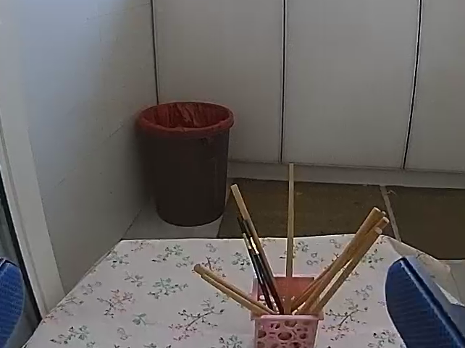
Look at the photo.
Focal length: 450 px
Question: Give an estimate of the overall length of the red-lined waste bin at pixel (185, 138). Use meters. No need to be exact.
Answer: Approximately 0.37 meters

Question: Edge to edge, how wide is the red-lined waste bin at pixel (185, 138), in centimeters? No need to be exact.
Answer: Approximately 23 centimeters

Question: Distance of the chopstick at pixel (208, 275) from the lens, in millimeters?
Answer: Approximately 378 millimeters

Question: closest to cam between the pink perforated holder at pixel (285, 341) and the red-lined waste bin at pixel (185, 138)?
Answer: The pink perforated holder

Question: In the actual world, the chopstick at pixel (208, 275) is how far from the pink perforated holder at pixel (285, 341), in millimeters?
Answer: Approximately 152 millimeters

